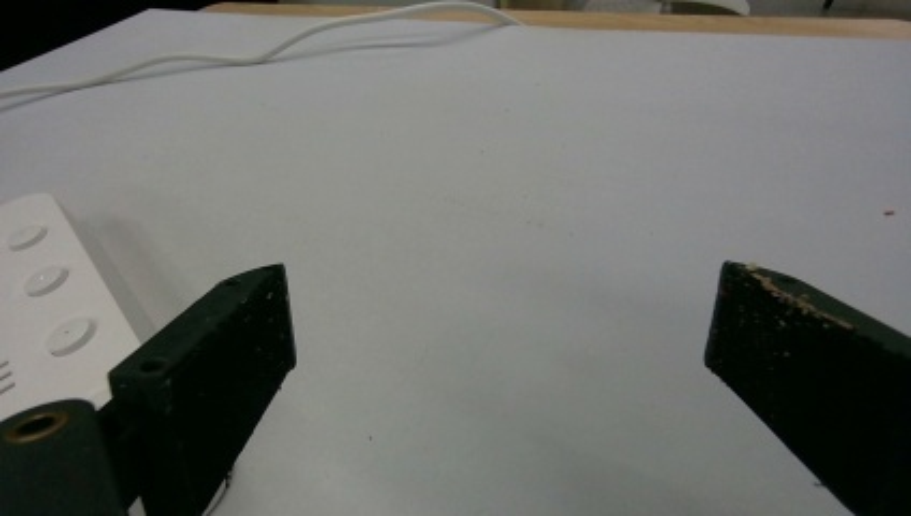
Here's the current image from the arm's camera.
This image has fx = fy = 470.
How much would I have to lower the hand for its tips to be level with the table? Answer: I'd estimate 59mm.
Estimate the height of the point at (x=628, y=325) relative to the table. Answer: Its height is 0mm.
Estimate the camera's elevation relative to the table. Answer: The camera is at 143mm.
